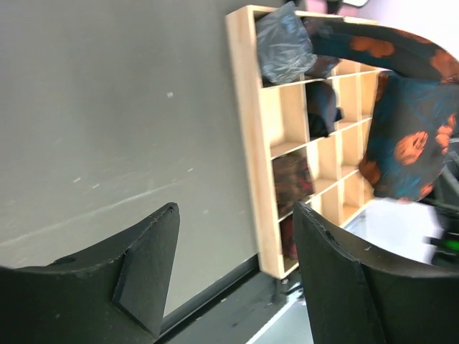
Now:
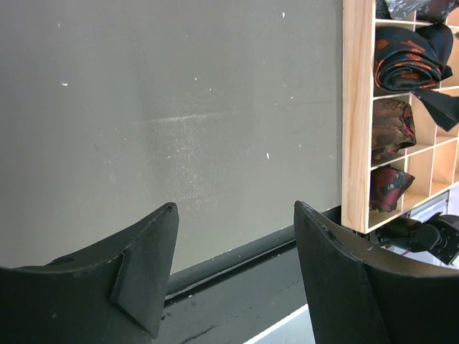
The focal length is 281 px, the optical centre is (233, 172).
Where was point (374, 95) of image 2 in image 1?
[271, 155]
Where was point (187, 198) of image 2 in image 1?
hidden
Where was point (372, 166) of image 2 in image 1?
[279, 218]
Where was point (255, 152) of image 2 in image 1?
hidden
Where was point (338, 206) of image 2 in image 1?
[255, 255]
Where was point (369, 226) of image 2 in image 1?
[285, 271]
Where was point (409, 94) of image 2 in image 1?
[306, 145]
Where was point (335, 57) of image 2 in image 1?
[232, 121]
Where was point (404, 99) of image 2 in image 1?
[300, 152]
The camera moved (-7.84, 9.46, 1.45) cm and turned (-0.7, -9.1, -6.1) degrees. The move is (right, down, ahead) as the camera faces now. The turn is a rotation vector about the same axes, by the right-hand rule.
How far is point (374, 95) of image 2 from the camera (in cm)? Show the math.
Same point in image 1: (271, 155)
Lens distortion: small
Without the rotation = (271, 155) rotated by (0.7, 9.1, 6.1) degrees = (320, 158)
Parallax in y = 158 - 95 = 63 px
Pixels from centre = 158 - 172 = -14 px
Depth = (focal length * move down - pixels from centre * move ahead) / parallax = (281 * 9.46 - (-14) * 1.45) / 63 = (2658.26 - (-20.3)) / 63 = 2678.56 / 63 = 42.5 cm
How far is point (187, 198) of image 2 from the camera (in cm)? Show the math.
Same point in image 1: hidden, so can't triangulate
Depth by eye ~ 33.5 cm
